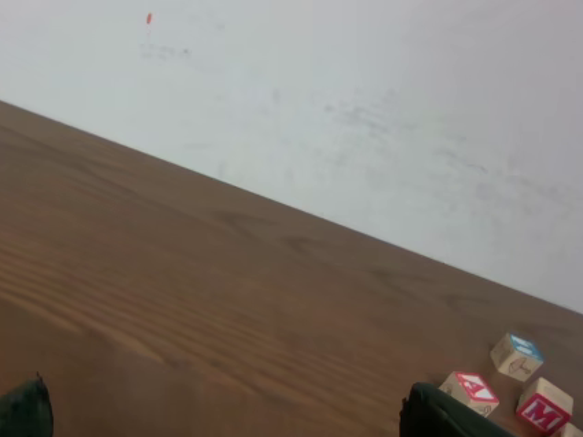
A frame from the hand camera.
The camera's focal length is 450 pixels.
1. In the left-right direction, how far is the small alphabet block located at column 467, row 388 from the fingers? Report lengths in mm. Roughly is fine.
I'd say 191 mm to the right.
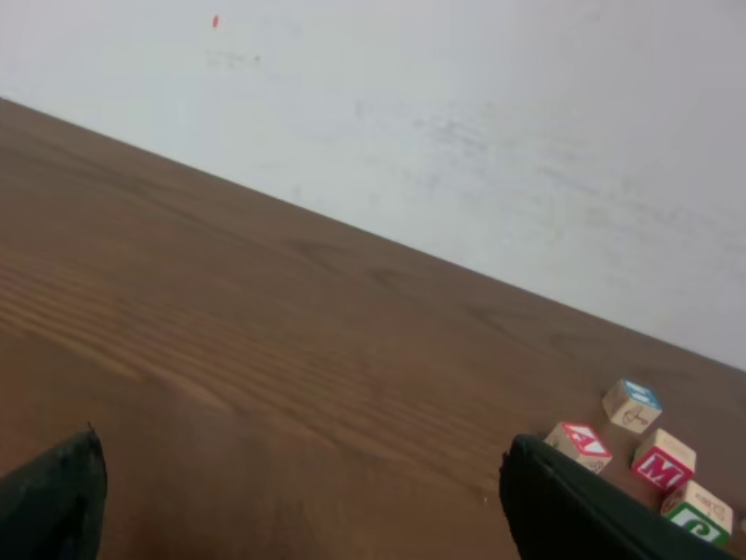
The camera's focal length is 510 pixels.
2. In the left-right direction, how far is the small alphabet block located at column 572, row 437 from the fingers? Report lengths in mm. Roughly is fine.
I'd say 190 mm to the right.
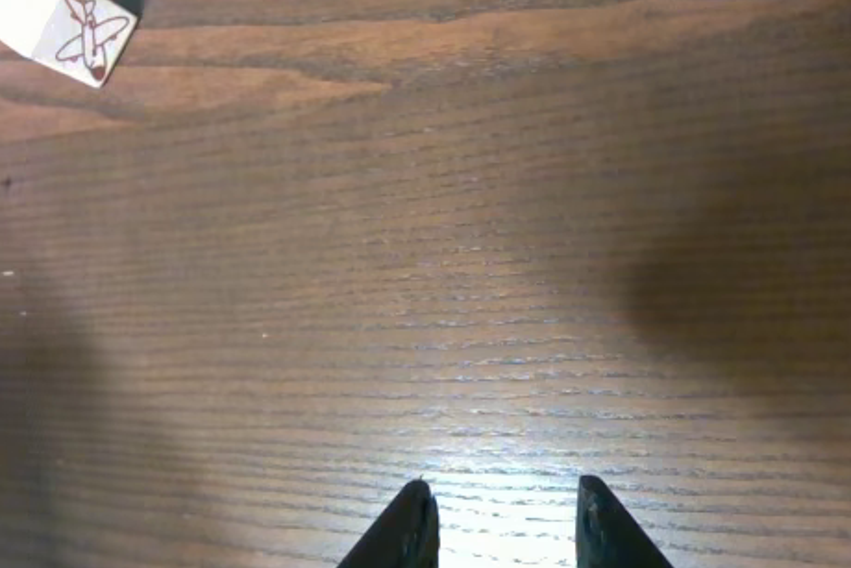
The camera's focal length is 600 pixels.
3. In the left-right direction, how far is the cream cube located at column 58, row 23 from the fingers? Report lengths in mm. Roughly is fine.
I'd say 143 mm to the left.
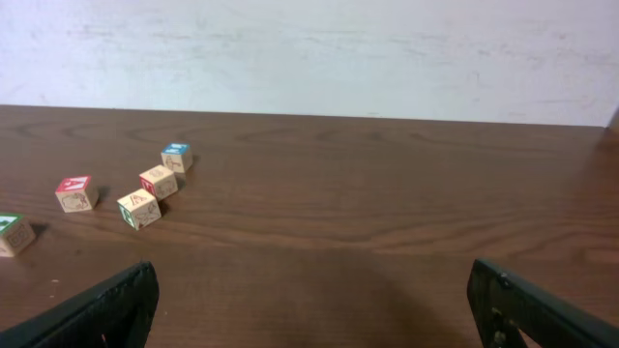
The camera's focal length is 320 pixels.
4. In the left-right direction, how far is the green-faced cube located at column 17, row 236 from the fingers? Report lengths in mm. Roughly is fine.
I'd say 287 mm to the left.
